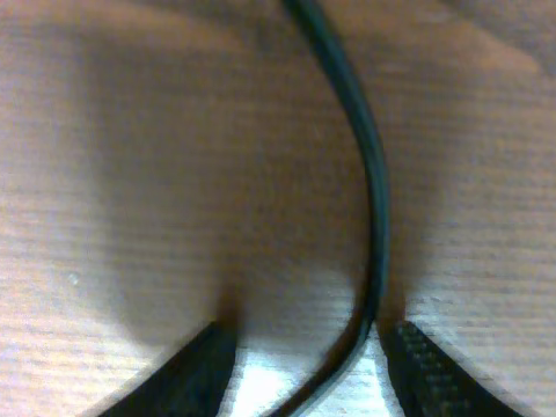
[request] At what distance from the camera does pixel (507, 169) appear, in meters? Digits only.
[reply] 0.08
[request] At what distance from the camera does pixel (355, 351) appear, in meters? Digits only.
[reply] 0.10
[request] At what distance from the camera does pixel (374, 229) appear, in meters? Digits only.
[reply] 0.09
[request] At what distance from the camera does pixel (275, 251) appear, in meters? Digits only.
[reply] 0.09
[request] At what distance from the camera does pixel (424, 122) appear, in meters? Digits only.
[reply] 0.08
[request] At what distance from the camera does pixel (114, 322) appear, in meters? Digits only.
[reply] 0.10
